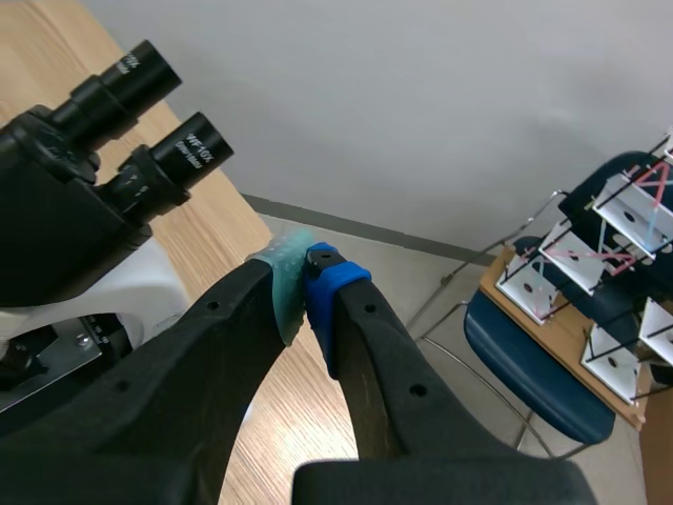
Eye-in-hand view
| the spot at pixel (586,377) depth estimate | 1021 mm. |
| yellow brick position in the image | Not visible. |
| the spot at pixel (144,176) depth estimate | 205 mm. |
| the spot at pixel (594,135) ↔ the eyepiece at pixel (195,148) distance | 1216 mm. |
